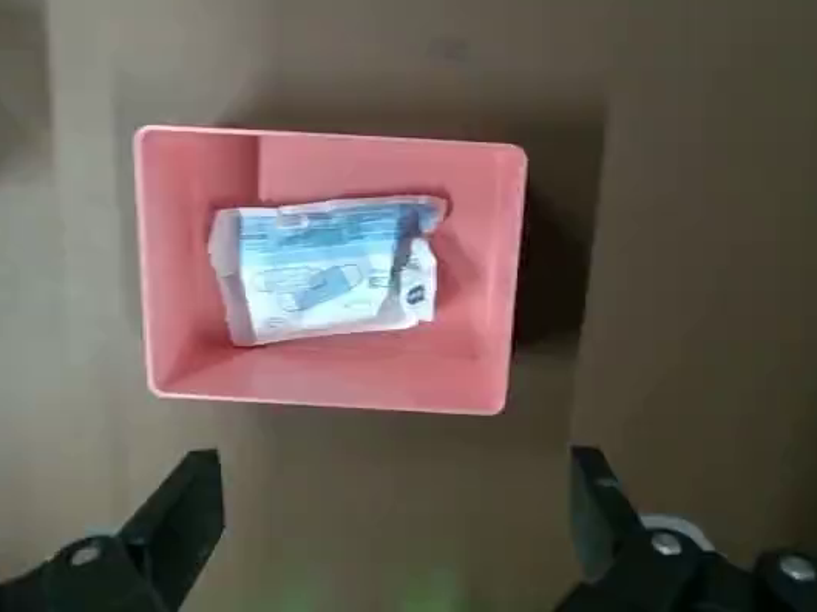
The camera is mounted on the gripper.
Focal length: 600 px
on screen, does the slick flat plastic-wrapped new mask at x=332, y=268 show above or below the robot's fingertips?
above

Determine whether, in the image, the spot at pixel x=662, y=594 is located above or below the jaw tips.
below

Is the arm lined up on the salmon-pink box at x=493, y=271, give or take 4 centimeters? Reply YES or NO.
NO

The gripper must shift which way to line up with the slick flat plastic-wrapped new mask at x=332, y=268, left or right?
left

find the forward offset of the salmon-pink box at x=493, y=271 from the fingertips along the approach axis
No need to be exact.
37 centimeters

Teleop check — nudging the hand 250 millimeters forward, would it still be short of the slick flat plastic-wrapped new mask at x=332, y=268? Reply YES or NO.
YES

